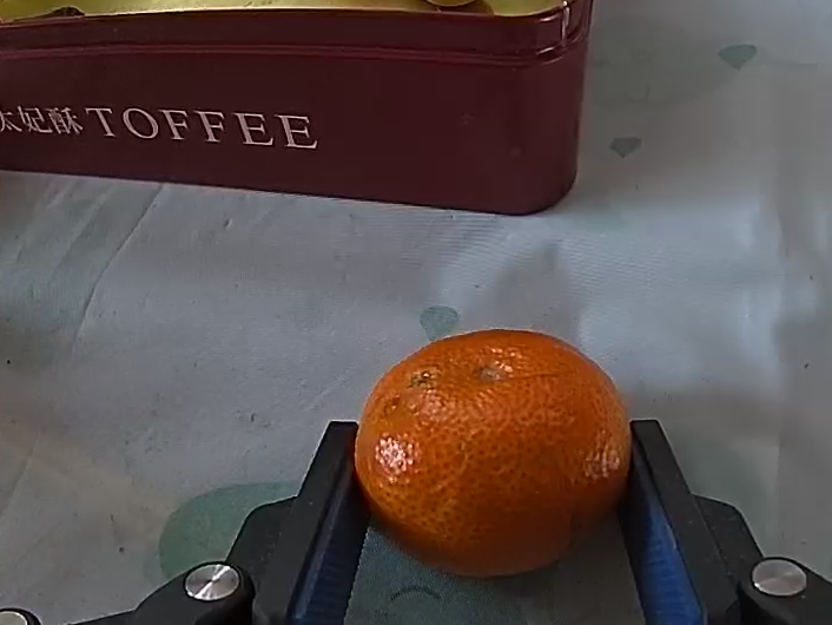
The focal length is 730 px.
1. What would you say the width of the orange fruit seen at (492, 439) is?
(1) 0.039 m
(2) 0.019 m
1
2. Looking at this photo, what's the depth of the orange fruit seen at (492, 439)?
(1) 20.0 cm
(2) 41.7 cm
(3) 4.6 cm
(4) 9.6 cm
4
